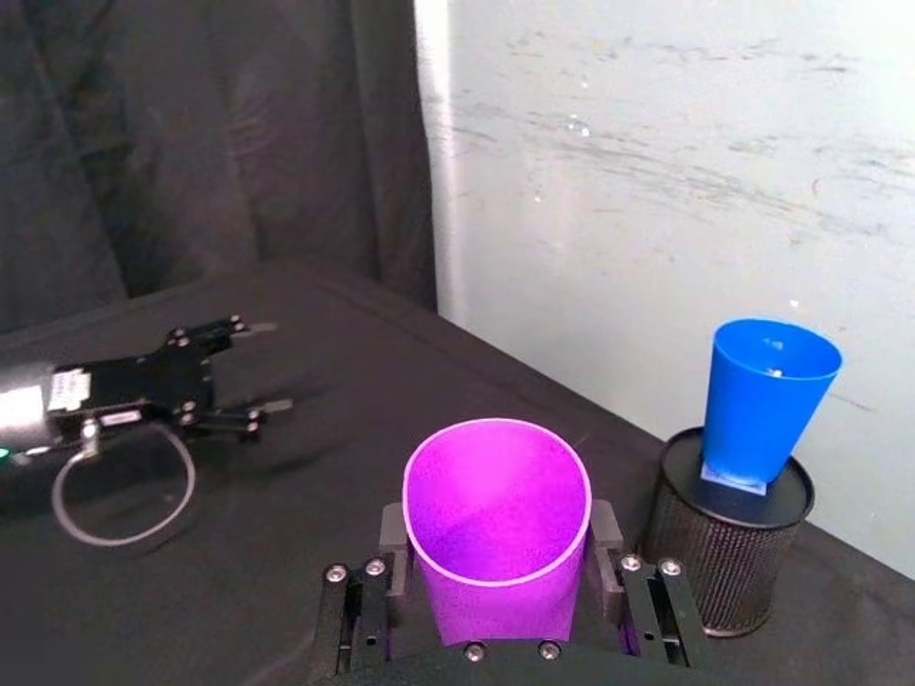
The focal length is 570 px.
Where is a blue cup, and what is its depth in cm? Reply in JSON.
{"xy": [802, 365], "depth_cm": 31.6}
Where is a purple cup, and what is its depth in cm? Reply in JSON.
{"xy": [496, 489], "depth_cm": 17.3}
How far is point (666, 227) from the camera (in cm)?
71.9
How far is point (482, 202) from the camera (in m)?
0.993
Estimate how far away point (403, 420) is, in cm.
53.1
